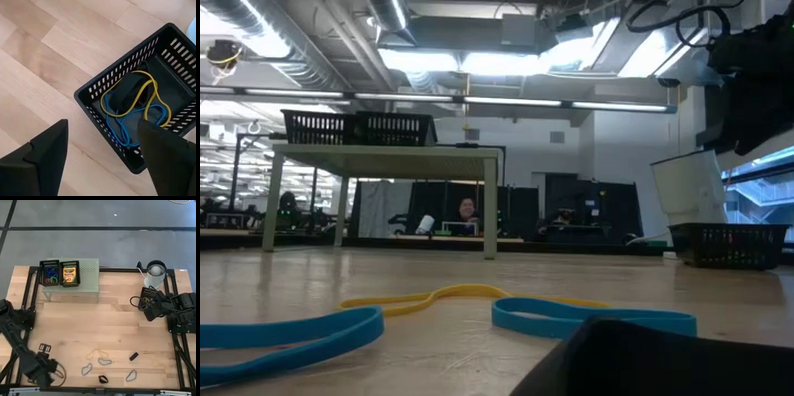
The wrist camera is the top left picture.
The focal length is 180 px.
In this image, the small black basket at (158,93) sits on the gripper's right.
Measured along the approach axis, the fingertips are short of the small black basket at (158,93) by 14.5 centimetres.
